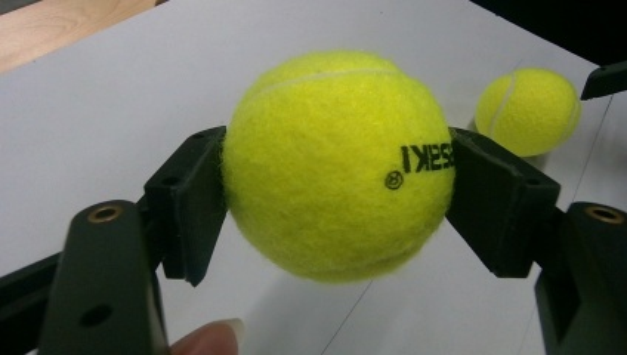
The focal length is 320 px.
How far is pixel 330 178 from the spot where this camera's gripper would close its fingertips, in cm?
2.9

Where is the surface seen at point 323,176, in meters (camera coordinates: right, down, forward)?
(0.002, 0.000, 0.080)

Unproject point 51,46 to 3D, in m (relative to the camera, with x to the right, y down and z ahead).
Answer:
(-0.238, -0.119, 0.288)

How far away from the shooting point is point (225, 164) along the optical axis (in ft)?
0.311

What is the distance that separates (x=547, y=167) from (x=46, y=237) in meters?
0.366

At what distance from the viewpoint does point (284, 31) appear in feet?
1.014

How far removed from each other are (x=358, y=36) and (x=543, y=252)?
0.295 meters

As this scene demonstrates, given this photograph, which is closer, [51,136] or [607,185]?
[51,136]

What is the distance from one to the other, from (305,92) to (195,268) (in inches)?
2.08

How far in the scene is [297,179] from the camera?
0.081m

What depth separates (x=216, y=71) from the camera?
0.268 metres

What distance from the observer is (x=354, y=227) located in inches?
3.22

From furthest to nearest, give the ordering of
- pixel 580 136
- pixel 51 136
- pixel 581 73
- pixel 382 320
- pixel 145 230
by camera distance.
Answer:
1. pixel 581 73
2. pixel 580 136
3. pixel 51 136
4. pixel 382 320
5. pixel 145 230

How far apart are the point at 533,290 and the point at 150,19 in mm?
377

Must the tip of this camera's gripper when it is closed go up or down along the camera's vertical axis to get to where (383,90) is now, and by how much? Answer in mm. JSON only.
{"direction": "up", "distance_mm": 18}

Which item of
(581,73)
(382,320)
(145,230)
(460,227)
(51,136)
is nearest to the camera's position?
(145,230)

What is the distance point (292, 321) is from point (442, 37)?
324 mm

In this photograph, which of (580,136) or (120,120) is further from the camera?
(580,136)

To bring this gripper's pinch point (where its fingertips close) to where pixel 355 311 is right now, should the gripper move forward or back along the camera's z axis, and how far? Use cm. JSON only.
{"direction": "forward", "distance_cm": 8.0}

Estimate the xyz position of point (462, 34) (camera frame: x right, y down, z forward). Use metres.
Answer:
(0.165, -0.159, 0.354)

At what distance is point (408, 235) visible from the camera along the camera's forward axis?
0.087 m

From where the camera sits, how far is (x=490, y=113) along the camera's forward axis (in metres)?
0.241

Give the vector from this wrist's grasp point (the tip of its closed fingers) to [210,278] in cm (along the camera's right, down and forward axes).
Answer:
(-6.4, 6.3, 7.7)

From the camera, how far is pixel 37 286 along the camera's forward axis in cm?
6.6

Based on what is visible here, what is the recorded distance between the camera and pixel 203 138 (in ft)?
0.330

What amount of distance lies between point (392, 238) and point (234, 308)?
0.417 feet

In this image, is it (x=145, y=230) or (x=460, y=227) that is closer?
(x=145, y=230)
